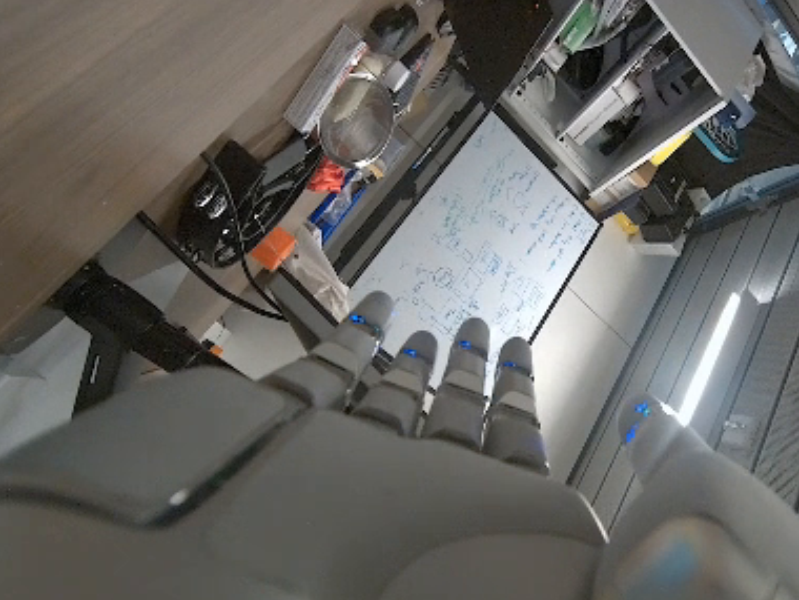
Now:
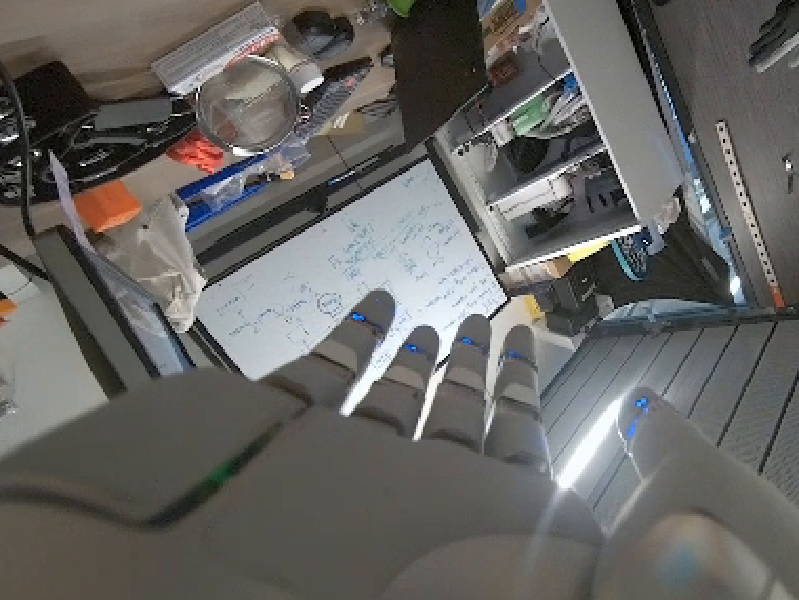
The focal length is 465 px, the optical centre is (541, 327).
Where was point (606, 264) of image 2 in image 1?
[693, 155]
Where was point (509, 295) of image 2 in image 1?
[600, 220]
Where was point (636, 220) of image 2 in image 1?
[717, 96]
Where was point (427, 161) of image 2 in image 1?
[491, 114]
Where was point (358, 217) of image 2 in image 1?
[445, 191]
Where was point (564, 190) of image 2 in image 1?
[632, 92]
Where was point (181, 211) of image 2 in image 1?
[315, 233]
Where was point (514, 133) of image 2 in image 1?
[567, 52]
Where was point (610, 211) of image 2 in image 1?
[686, 97]
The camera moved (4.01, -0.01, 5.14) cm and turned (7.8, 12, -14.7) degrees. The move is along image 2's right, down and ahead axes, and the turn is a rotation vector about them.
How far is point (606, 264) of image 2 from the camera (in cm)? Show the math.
In image 1: (693, 155)
Lens distortion: small, but non-square pixels can throw off triangulation
Depth ≈ 241.7 cm
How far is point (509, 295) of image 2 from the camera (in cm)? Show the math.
In image 1: (600, 220)
Lens distortion: small, but non-square pixels can throw off triangulation
Depth ≈ 239.4 cm
